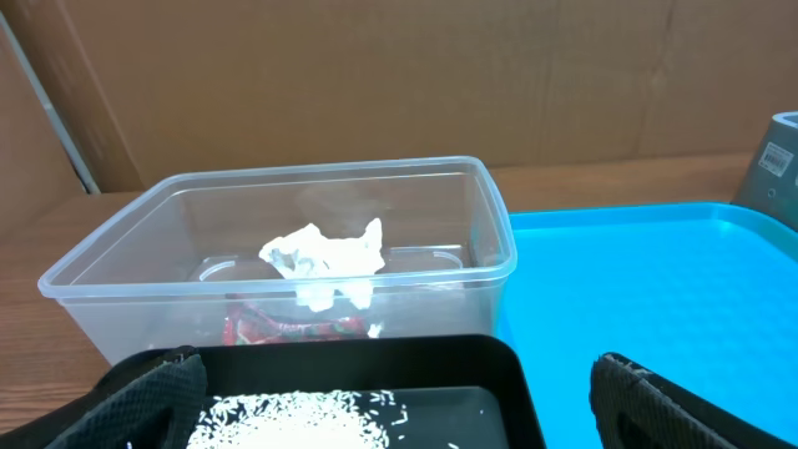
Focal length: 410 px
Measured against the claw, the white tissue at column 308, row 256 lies left.
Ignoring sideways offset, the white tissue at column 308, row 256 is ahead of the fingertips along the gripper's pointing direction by 22.9 cm.
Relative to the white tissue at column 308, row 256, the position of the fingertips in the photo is lower.
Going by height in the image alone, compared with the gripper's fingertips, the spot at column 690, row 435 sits lower.
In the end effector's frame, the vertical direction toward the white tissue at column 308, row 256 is down.
